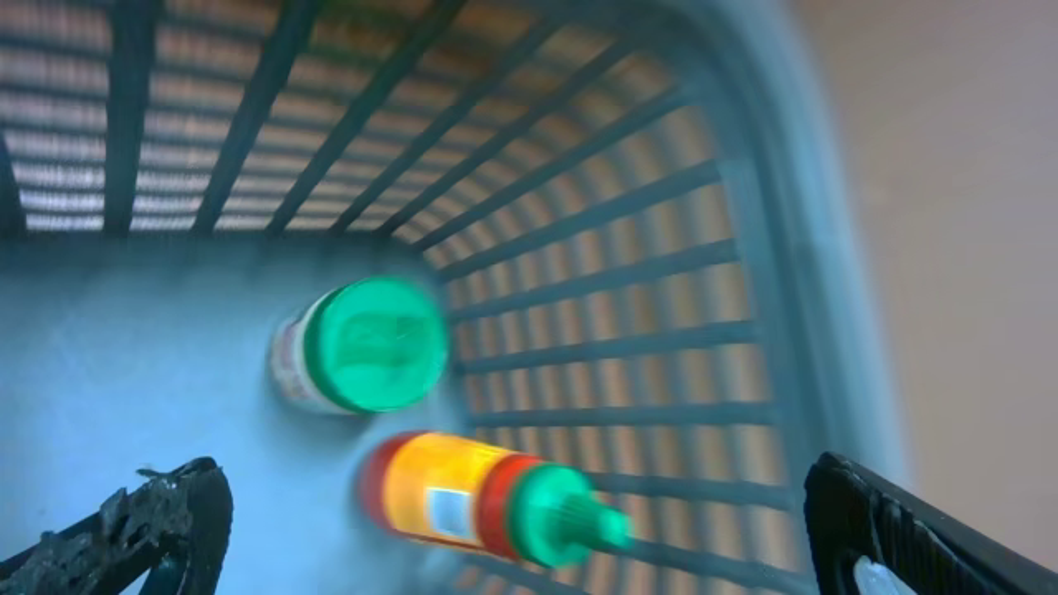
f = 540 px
Looking through the camera, the lid at (x=376, y=331) is about 25 cm away.
The estimated width of the lid at (x=376, y=331) is 7 cm.
